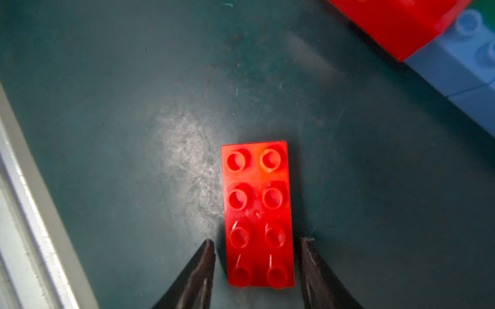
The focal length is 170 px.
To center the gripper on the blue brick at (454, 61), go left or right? right
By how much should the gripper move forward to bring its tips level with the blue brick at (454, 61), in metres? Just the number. 0.022
